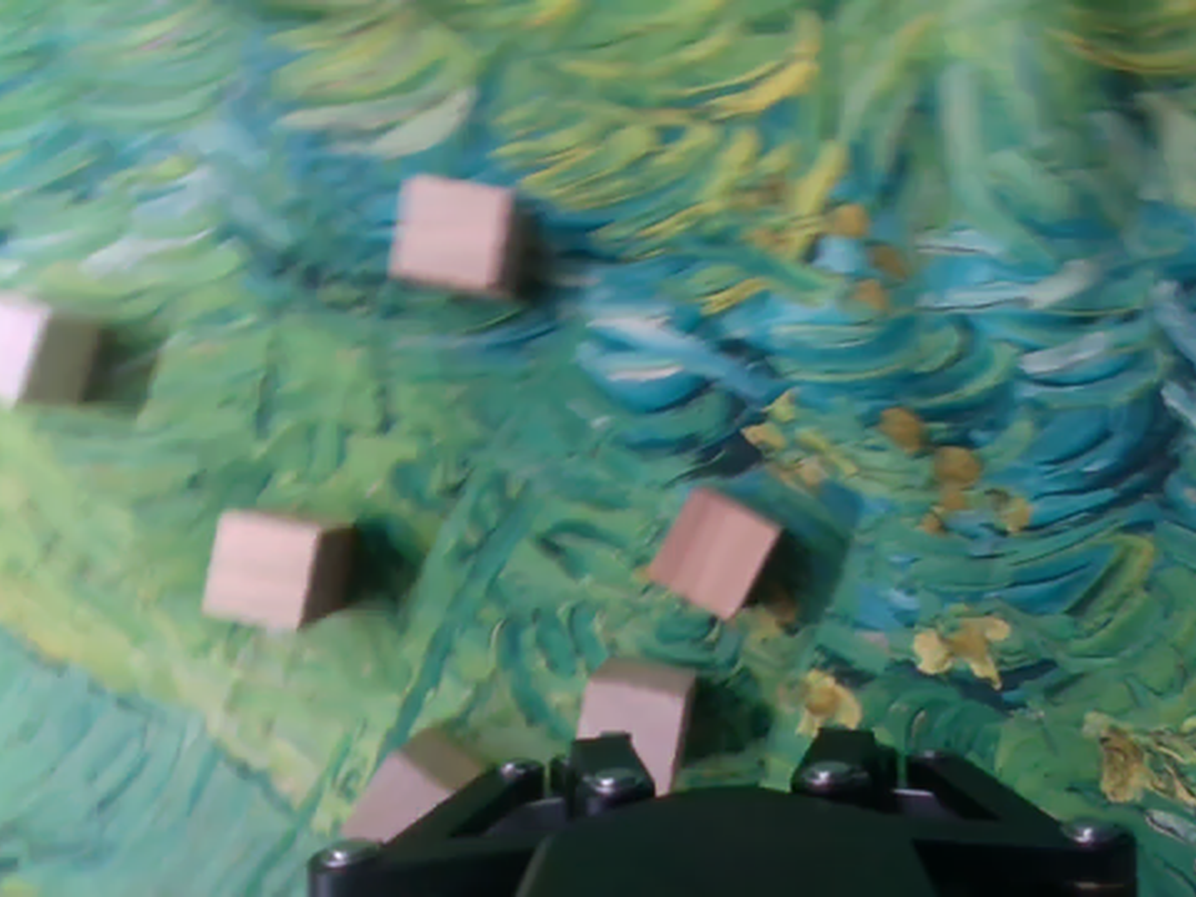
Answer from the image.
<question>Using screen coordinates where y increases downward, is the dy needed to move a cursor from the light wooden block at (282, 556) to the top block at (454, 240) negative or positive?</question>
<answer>negative</answer>
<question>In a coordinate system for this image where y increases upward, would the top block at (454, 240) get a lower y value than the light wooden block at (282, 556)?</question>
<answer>no</answer>
